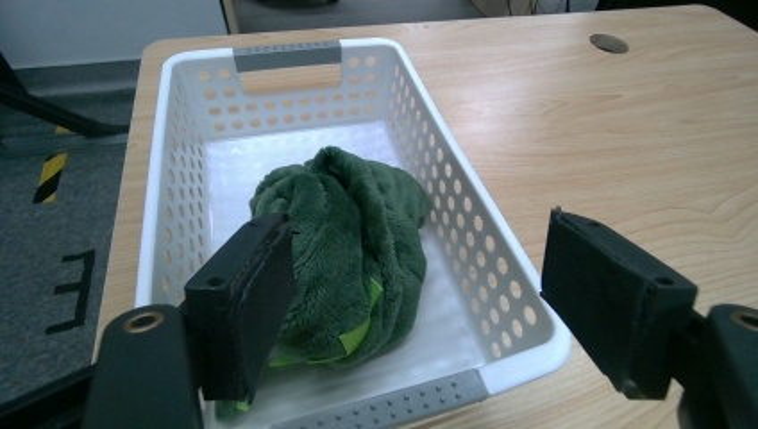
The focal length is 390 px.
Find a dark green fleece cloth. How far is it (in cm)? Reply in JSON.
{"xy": [367, 193], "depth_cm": 19.9}
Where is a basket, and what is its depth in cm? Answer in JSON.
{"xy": [240, 127], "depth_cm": 32.0}
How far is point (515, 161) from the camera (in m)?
0.340
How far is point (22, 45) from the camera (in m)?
1.167
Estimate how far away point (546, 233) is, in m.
0.293
